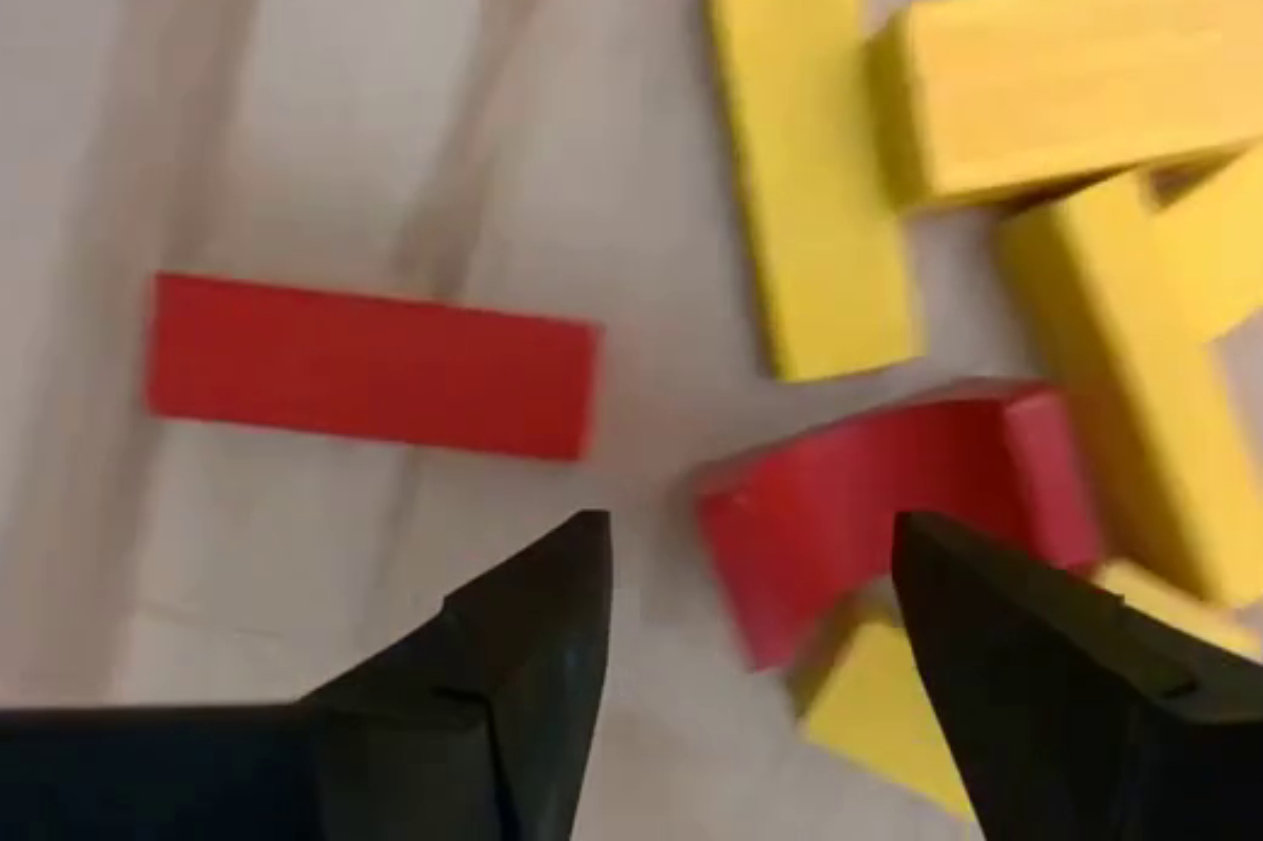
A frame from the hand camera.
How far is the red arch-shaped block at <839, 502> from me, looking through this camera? 0.134 meters
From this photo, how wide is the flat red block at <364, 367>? 0.023 meters
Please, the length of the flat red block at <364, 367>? 0.074 meters
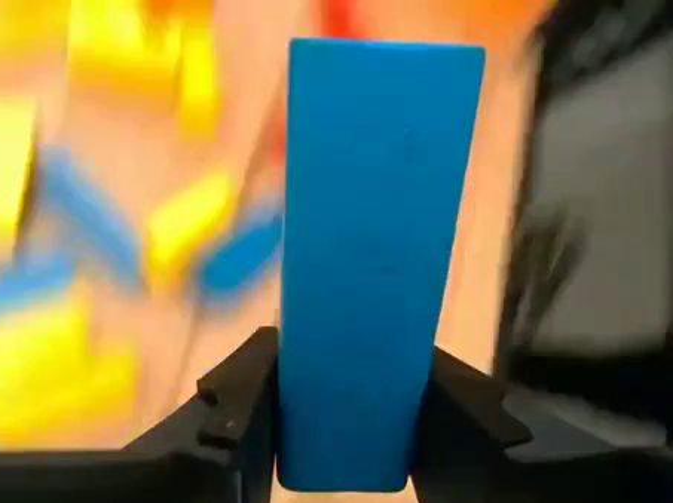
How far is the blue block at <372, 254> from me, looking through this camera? 0.074 meters
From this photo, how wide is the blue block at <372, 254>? 0.026 meters
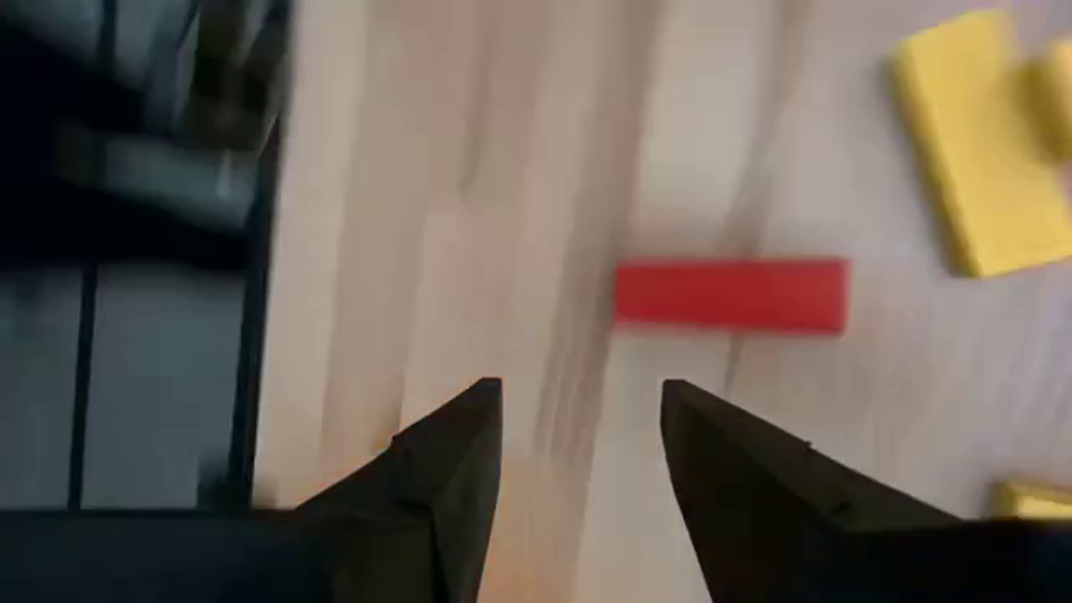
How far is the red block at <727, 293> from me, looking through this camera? 0.185 meters
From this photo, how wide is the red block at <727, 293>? 0.024 meters
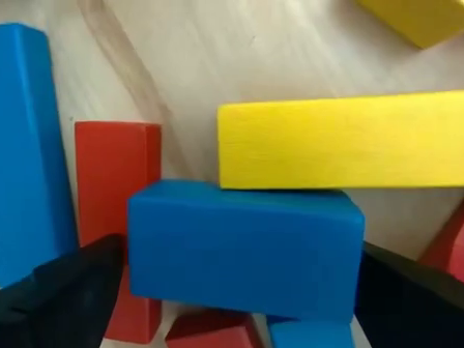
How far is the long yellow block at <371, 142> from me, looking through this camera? 0.081 meters
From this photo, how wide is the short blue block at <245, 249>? 0.030 meters
